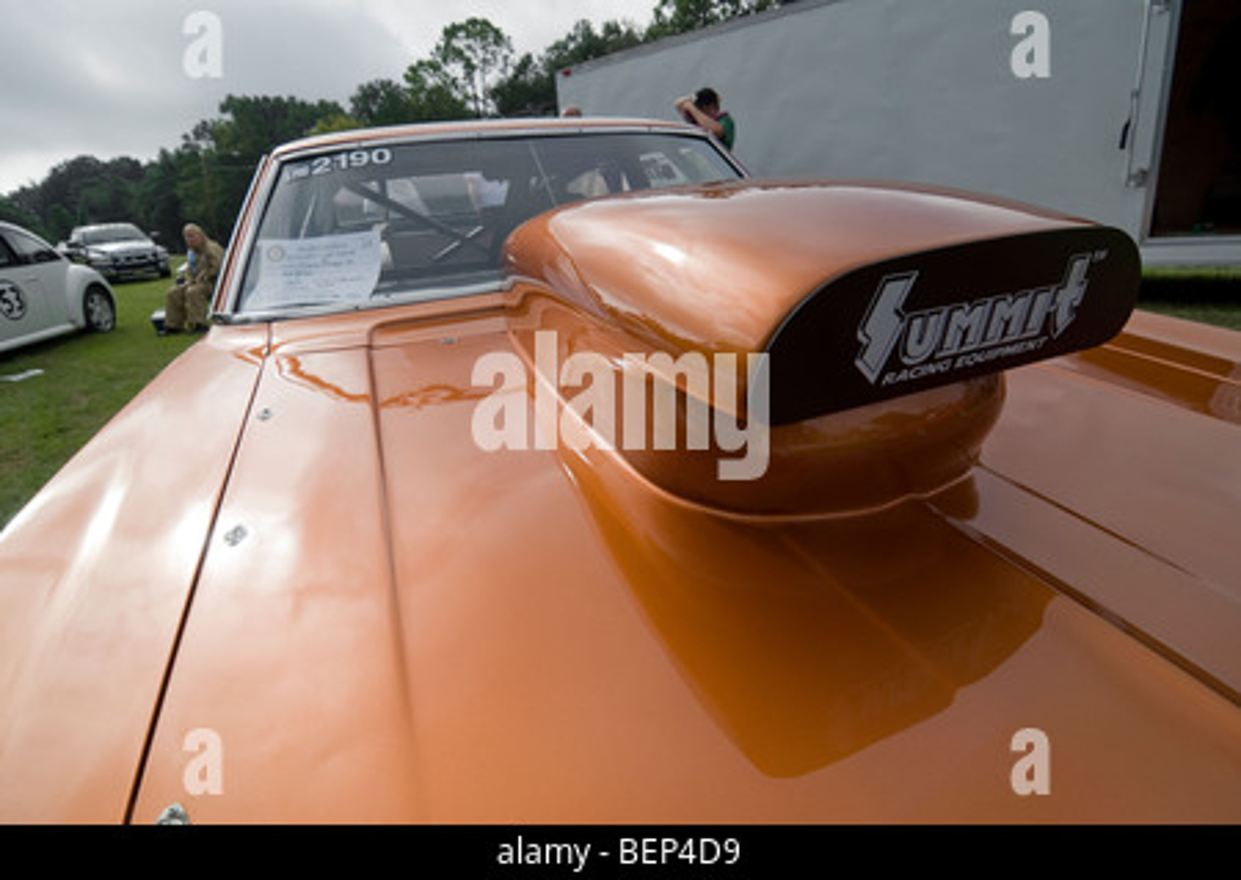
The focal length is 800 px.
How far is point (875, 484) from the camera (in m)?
1.037
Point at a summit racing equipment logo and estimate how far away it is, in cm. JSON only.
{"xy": [963, 326], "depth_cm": 89.1}
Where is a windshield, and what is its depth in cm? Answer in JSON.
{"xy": [437, 211], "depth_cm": 197.5}
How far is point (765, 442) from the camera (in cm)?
98.9
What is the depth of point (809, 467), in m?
1.003
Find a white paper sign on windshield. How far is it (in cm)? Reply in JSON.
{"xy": [318, 268], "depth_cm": 177.0}
